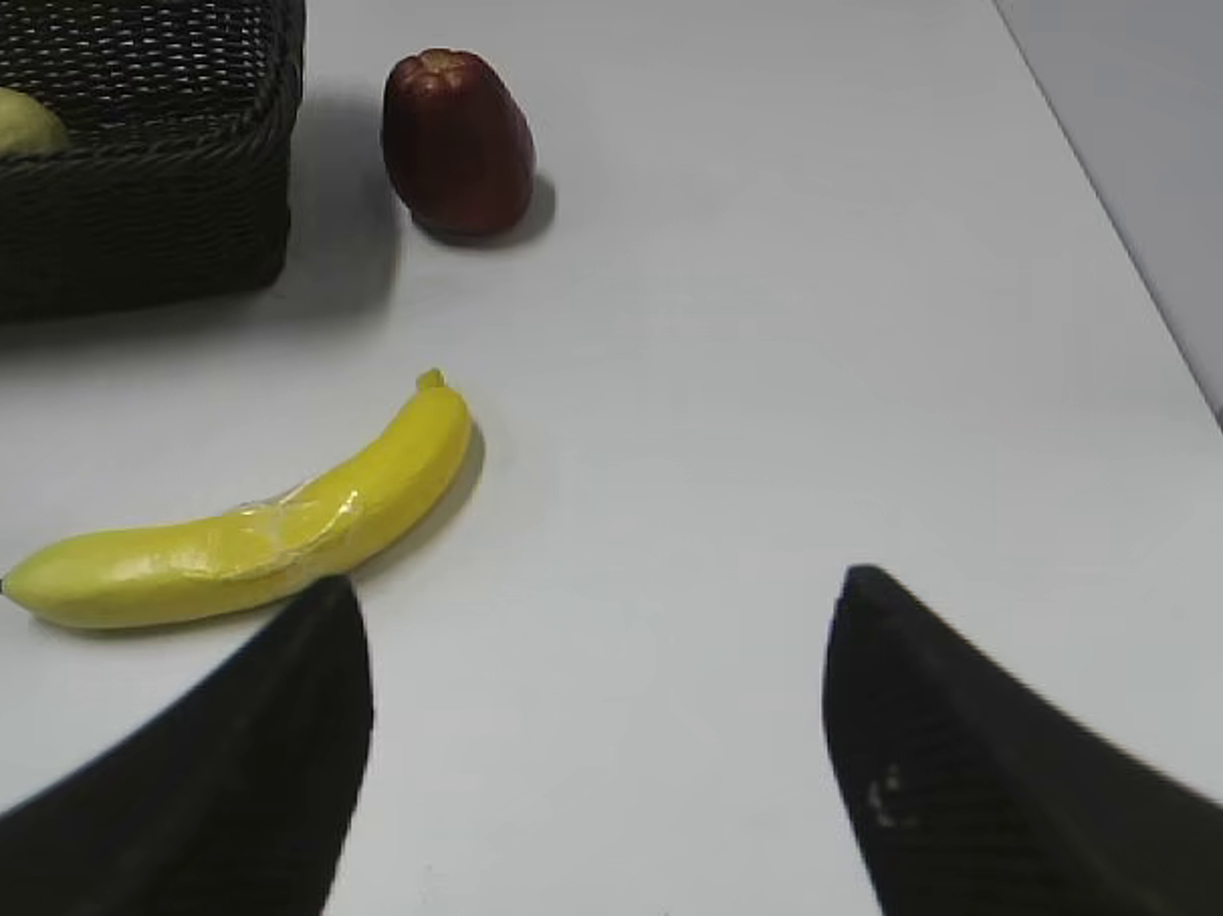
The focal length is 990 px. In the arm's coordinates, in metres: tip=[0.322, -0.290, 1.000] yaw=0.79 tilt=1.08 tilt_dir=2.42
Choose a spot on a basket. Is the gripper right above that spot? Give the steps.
Basket: at (148, 212)
Going straight down, the gripper lands: below the image
Gap right in the image ≈ -0.211 m
Gap up in the image ≈ 0.294 m
Image right, in the arm's axes = (cos(yaw), sin(yaw)) = (cos(0.79), sin(0.79)) = (0.704, 0.710)
Image up, in the arm's axes = (-sin(yaw), cos(yaw)) = (-0.710, 0.704)
Move = gap right × image right + gap up × image up = -0.211 × (0.704, 0.710) + 0.294 × (-0.710, 0.704) = (-0.357, 0.057) m
New position = tip + move = (0.322, -0.290) + (-0.357, 0.057) = (-0.035, -0.233) m
Distance to move = √((-0.357)² + 0.057²) = 0.362 m
Lined up (within 0.02 m)? 0.362 ≥ 0.02, so no
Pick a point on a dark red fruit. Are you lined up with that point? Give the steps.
Dark red fruit: at (457, 142)
Going straight down, the gripper lands: below the image
Gap right in the image ≈ -0.085 m
Gap up in the image ≈ 0.356 m
Image right, in the arm's axes = (cos(yaw), sin(yaw)) = (cos(0.79), sin(0.79)) = (0.704, 0.710)
Image up, in the arm's axes = (-sin(yaw), cos(yaw)) = (-0.710, 0.704)
Move = gap right × image right + gap up × image up = -0.085 × (0.704, 0.710) + 0.356 × (-0.710, 0.704) = (-0.313, 0.190) m
New position = tip + move = (0.322, -0.290) + (-0.313, 0.190) = (0.009, -0.100) m
Distance to move = √((-0.313)² + 0.190²) = 0.366 m
Lined up (within 0.02 m)? 0.366 ≥ 0.02, so no
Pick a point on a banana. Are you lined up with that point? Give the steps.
Banana: at (245, 535)
Going straight down, the gripper lands: below the image
Gap right in the image ≈ -0.153 m
Gap up in the image ≈ 0.149 m
Image right, in the arm's axes = (cos(yaw), sin(yaw)) = (cos(0.79), sin(0.79)) = (0.704, 0.710)
Image up, in the arm's axes = (-sin(yaw), cos(yaw)) = (-0.710, 0.704)
Move = gap right × image right + gap up × image up = -0.153 × (0.704, 0.710) + 0.149 × (-0.710, 0.704) = (-0.214, -0.004) m
New position = tip + move = (0.322, -0.290) + (-0.214, -0.004) = (0.108, -0.294) m
Distance to move = √((-0.214)² + (-0.004)²) = 0.214 m
Lined up (within 0.02 m)? 0.214 ≥ 0.02, so no
